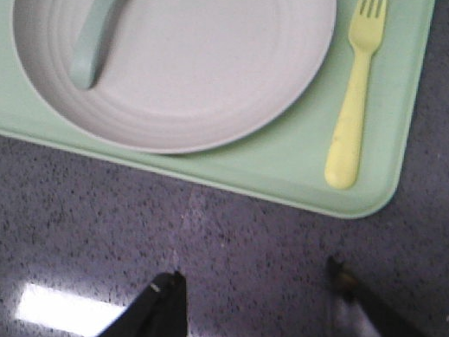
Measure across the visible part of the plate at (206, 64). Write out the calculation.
Real span ≈ 19.5 cm
Edge pixels: (24, 70), (317, 70)
Span in the image = 317 - 24 = 293 px
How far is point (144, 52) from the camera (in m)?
0.319
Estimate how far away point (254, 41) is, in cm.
32.0
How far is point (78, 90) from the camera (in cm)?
31.0
